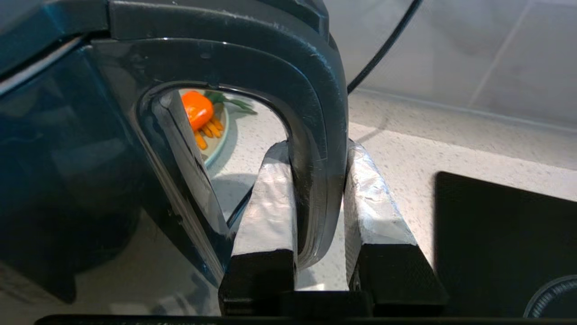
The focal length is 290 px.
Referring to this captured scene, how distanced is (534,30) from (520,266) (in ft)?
0.693

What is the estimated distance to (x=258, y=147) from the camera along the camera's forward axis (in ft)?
1.214

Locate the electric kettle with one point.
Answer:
(68,149)

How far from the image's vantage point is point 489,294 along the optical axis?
25.1 cm

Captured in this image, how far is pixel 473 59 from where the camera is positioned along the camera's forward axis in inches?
11.14

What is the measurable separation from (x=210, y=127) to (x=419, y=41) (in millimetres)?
245

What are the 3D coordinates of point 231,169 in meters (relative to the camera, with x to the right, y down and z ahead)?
(-0.070, 0.004, 0.347)

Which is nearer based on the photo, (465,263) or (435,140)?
(465,263)

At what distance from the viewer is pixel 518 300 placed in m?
0.247

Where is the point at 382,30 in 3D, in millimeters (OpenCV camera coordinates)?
(89, -132, 284)

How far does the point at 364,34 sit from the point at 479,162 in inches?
7.99

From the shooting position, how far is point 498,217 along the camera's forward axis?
300mm

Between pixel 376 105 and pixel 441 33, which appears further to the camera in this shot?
pixel 376 105

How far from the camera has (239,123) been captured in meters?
0.387

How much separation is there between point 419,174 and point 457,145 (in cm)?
6.5

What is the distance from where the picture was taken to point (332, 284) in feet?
0.862

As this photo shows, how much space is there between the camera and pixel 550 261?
0.270m
